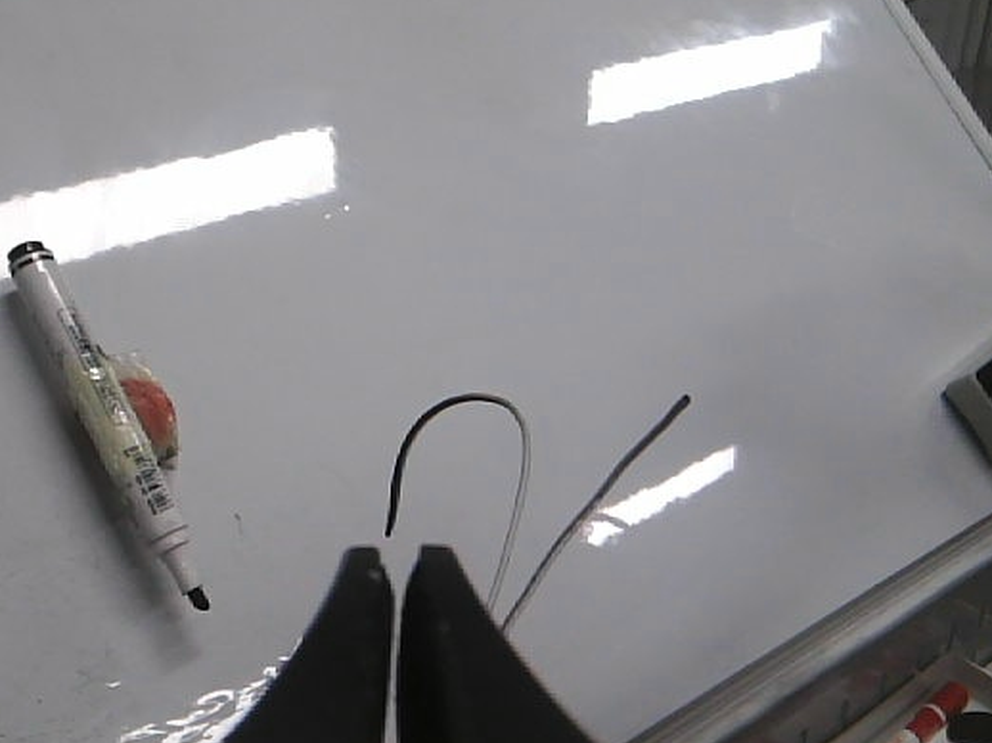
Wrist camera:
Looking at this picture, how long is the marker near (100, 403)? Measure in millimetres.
Maybe 136 mm.
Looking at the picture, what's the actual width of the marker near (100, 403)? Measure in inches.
Just about 0.6 in.
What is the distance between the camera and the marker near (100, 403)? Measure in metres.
The depth is 0.304 m.
